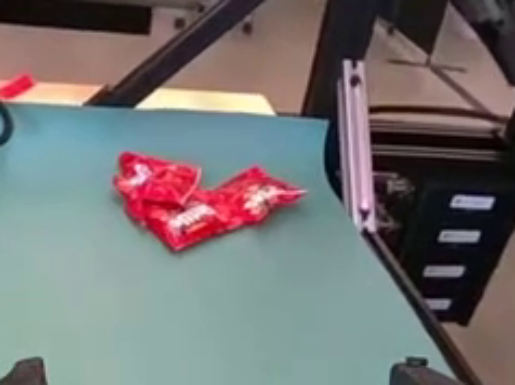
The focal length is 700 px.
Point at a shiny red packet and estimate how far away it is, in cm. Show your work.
Position in the image: (156, 180)
Edge pixels: (118, 174), (192, 190)
Apparent size = √((192 - 118)² + (190 - 174)²) = 76 px
True size ≈ 6.2 cm
Distance = focal length × true size / apparent size = 700 × 6.2 / 76 = 57.1 cm
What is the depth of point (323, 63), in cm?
61.7
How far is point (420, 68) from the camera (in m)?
3.60
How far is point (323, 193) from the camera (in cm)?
61.7
